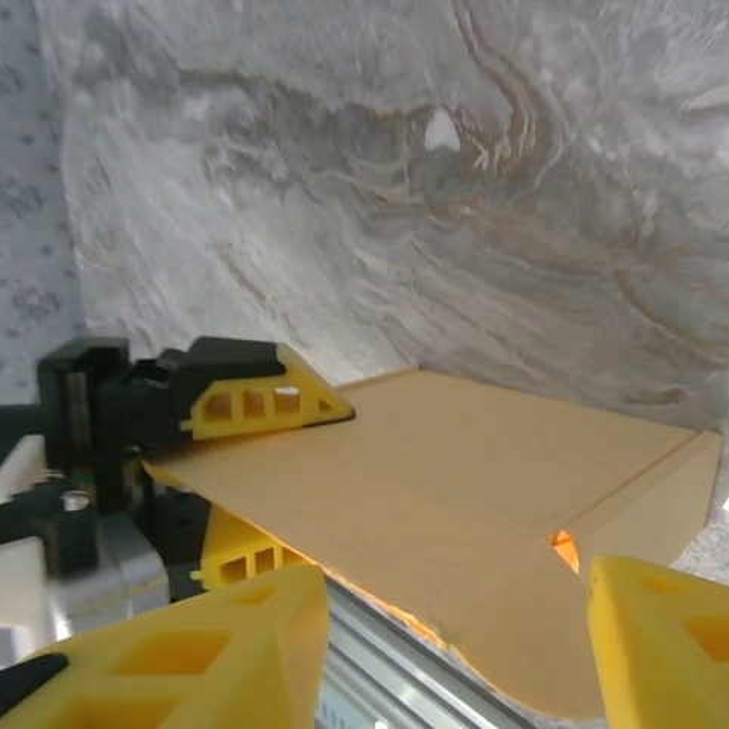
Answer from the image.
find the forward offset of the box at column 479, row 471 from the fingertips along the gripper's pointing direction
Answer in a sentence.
The approach depth from the fingertips to the box at column 479, row 471 is about 8.3 cm.
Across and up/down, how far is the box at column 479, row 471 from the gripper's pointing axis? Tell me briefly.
Move the gripper 0.8 cm right and 3.6 cm down.
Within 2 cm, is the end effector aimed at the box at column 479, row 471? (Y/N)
N
